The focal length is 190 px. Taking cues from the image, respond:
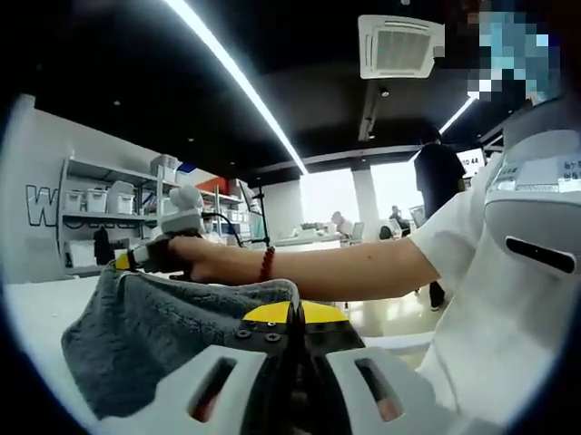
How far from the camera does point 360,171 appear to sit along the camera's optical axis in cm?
589.9

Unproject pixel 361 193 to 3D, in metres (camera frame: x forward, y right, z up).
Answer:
(5.833, 2.169, 0.756)

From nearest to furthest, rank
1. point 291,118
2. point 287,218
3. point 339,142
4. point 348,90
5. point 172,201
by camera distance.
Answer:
point 172,201, point 348,90, point 291,118, point 339,142, point 287,218

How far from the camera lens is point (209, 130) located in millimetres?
2915

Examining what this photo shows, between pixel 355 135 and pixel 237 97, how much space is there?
112.24 inches

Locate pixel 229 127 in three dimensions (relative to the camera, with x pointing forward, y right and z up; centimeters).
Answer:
(300.1, -114.3, 159.3)

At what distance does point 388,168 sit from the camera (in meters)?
5.669

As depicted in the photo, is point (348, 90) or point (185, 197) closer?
point (185, 197)

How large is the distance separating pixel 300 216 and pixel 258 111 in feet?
12.458

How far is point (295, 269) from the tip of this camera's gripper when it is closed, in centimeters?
9.0

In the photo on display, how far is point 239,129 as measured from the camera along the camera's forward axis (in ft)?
10.280

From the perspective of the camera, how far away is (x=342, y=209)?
19.271 feet

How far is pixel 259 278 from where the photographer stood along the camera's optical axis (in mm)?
210

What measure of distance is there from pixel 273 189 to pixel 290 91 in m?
4.054

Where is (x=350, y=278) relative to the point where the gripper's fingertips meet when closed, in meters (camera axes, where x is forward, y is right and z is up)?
(0.080, 0.068, -0.020)

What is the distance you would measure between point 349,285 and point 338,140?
462.0 cm

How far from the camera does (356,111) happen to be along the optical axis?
3042mm

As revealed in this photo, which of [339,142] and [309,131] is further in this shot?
[339,142]

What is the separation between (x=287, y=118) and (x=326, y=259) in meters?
3.476

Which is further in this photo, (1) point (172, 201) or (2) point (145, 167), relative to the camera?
(2) point (145, 167)

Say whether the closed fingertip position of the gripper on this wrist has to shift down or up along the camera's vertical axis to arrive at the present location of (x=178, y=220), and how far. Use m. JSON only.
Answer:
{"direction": "up", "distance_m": 0.045}

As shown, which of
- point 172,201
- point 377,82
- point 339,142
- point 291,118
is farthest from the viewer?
point 339,142

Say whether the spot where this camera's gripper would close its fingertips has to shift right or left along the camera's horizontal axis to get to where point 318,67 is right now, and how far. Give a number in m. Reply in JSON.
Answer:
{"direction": "right", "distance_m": 0.321}

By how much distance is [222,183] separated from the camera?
480.2cm

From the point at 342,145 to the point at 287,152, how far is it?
4.666 feet

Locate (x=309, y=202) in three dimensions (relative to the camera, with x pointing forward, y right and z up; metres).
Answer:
(6.081, 0.487, 0.465)

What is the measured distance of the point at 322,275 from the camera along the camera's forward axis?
209 mm
